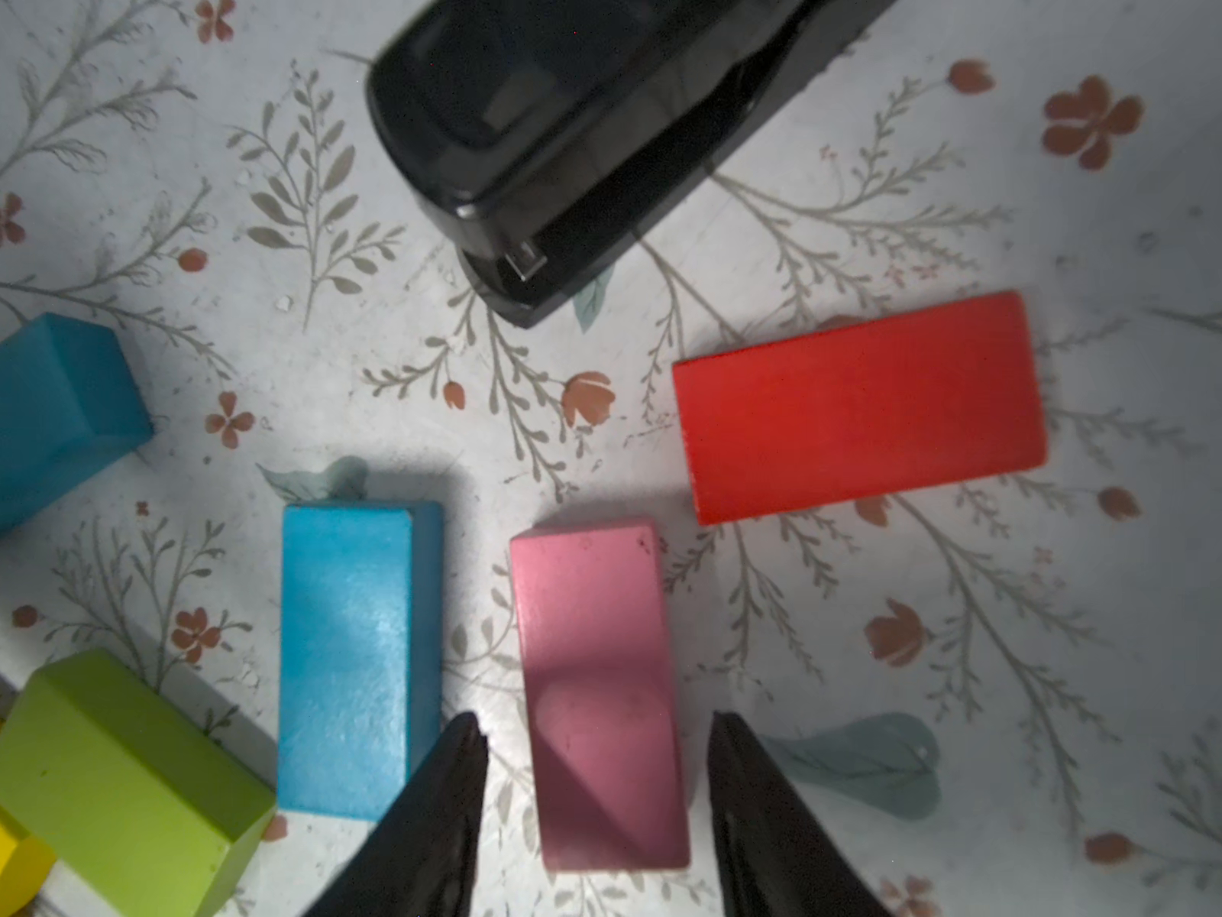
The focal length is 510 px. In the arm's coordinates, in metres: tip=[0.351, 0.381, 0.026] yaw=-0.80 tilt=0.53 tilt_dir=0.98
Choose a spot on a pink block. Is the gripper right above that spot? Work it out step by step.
Pink block: at (602, 691)
Where the gripper would land: (605, 736)
Error right in the picture ≈ -0.001 m
Error up in the picture ≈ 0.008 m
Picture right, in the arm's axes = (cos(yaw), sin(yaw)) = (cos(-0.80), sin(-0.80)) = (0.697, -0.717)
Picture up, in the arm's axes = (-sin(yaw), cos(yaw)) = (0.717, 0.697)
Move = error right × picture right + error up × picture up = -0.001 × (0.697, -0.717) + 0.008 × (0.717, 0.697) = (0.005, 0.006) m
Target = tip + move = (0.351, 0.381) + (0.005, 0.006) = (0.356, 0.387) m
Length of the move = √(0.005² + 0.006²) = 0.008 m
Lined up (within 0.02 m)? 0.008 < 0.02, so yes
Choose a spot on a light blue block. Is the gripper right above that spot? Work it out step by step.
Light blue block: at (360, 659)
Where the gripper would land: (605, 736)
Error right in the picture ≈ -0.050 m
Error up in the picture ≈ 0.011 m
Picture right, in the arm's axes = (cos(yaw), sin(yaw)) = (cos(-0.80), sin(-0.80)) = (0.697, -0.717)
Picture up, in the arm's axes = (-sin(yaw), cos(yaw)) = (0.717, 0.697)
Move = error right × picture right + error up × picture up = -0.050 × (0.697, -0.717) + 0.011 × (0.717, 0.697) = (-0.027, 0.044) m
Target = tip + move = (0.351, 0.381) + (-0.027, 0.044) = (0.324, 0.425) m
Length of the move = √((-0.027)² + 0.044²) = 0.052 m
Lined up (within 0.02 m)? 0.052 ≥ 0.02, so no
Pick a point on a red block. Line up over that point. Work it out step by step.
Red block: at (857, 404)
Where the gripper would land: (605, 736)
Error right in the picture ≈ 0.044 m
Error up in the picture ≈ 0.059 m
Picture right, in the arm's axes = (cos(yaw), sin(yaw)) = (cos(-0.80), sin(-0.80)) = (0.697, -0.717)
Picture up, in the arm's axes = (-sin(yaw), cos(yaw)) = (0.717, 0.697)
Move = error right × picture right + error up × picture up = 0.044 × (0.697, -0.717) + 0.059 × (0.717, 0.697) = (0.073, 0.010) m
Target = tip + move = (0.351, 0.381) + (0.073, 0.010) = (0.424, 0.391) m
Length of the move = √(0.073² + 0.010²) = 0.074 m
Lined up already (within 0.02 m)? 0.074 ≥ 0.02, so no
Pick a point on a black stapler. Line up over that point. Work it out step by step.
Black stapler: at (580, 134)
Where the gripper would land: (605, 736)
Error right in the picture ≈ -0.001 m
Error up in the picture ≈ 0.088 m
Picture right, in the arm's axes = (cos(yaw), sin(yaw)) = (cos(-0.80), sin(-0.80)) = (0.697, -0.717)
Picture up, in the arm's axes = (-sin(yaw), cos(yaw)) = (0.717, 0.697)
Move = error right × picture right + error up × picture up = -0.001 × (0.697, -0.717) + 0.088 × (0.717, 0.697) = (0.062, 0.062) m
Target = tip + move = (0.351, 0.381) + (0.062, 0.062) = (0.413, 0.443) m
Length of the move = √(0.062² + 0.062²) = 0.088 m
Lined up already (within 0.02 m)? 0.088 ≥ 0.02, so no
